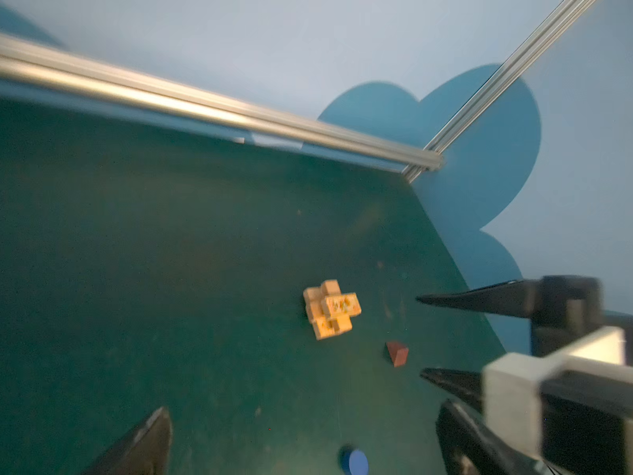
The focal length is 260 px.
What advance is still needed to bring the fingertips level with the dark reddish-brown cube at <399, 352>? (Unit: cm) 28.4
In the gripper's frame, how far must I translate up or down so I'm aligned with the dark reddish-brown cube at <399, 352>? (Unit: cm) down by 24.7
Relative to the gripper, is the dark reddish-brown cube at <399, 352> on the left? No.
